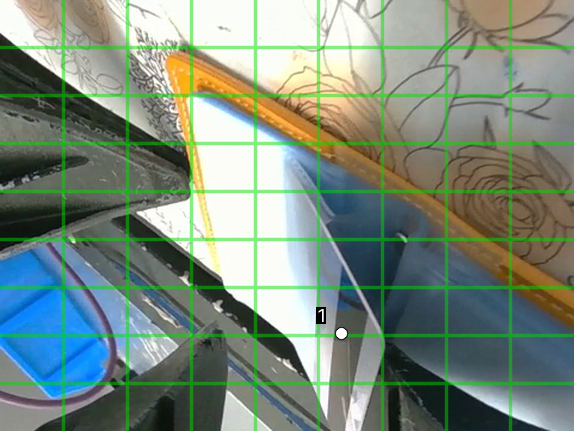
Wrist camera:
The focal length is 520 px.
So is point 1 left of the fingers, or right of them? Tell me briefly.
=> Right!
